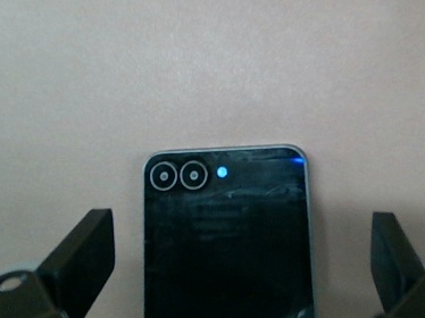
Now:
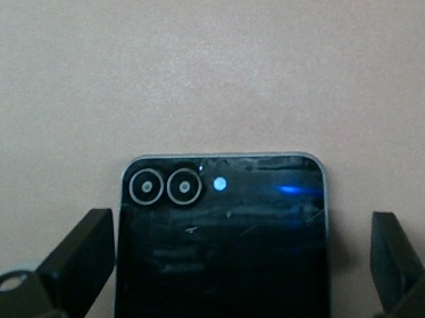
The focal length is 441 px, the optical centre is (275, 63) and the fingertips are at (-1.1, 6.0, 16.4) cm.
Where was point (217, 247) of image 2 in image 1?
[221, 222]
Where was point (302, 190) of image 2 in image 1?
[288, 175]
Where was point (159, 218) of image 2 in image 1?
[175, 201]
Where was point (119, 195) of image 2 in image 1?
[142, 183]
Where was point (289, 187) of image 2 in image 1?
[277, 173]
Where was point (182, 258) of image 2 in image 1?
[194, 232]
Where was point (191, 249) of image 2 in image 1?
[201, 224]
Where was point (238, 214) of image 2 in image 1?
[238, 195]
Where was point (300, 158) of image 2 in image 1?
[286, 149]
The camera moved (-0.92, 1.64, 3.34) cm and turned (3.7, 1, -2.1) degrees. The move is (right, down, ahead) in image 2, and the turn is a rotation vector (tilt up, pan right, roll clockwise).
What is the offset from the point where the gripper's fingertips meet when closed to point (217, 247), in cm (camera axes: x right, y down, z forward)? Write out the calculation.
In image 1: (221, 222)
Lens distortion: small
Corrected for the turn = (221, 222) rotated by (-3.7, -1, 2.1) degrees = (205, 253)
Shift in x = 205 - 217 = -12 px
Pixels from centre = 205 - 275 = -70 px
Depth = (focal length * move right - pixels from centre * move ahead) / shift = (441 * (-0.92) - (-70) * 3.34) / (-12) = (-405.72 - (-233.8)) / (-12) = -171.92 / (-12) = 14.3 cm
Right of the camera = (x - centre x) * depth / focal length = (217 - 275) * 14.3 / 441 = -1.9 cm
Down from the camera = (y - centre y) * depth / focal length = (247 - 63) * 14.3 / 441 = 6.0 cm
Offset = (right, down, depth) - fingertips = (-1.9, 6.0, 14.3) - (-1.1, 6.0, 16.4) = (-0.8, 0.0, -2.1) cm
Between the fingers? yes
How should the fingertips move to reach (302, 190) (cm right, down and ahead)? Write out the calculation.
In image 1: (288, 175)
Lens distortion: small
Corrected for the turn = (288, 175) rotated by (-3.7, -1, 2.1) degrees = (276, 206)
Shift in x = 276 - 302 = -26 px
Pixels from centre = 276 - 275 = 1 px
Depth = (focal length * move right - pixels from centre * move ahead) / shift = (441 * (-0.92) - 1 * 3.34) / (-26) = (-405.72 - 3.34) / (-26) = -409.06 / (-26) = 15.7 cm
Right of the camera = (x - centre x) * depth / focal length = (302 - 275) * 15.7 / 441 = 1.0 cm
Down from the camera = (y - centre y) * depth / focal length = (190 - 63) * 15.7 / 441 = 4.5 cm
Offset = (right, down, depth) - fingertips = (1.0, 4.5, 15.7) - (-1.1, 6.0, 16.4) = (2.1, -1.5, -0.7) cm
Between the fingers? maybe
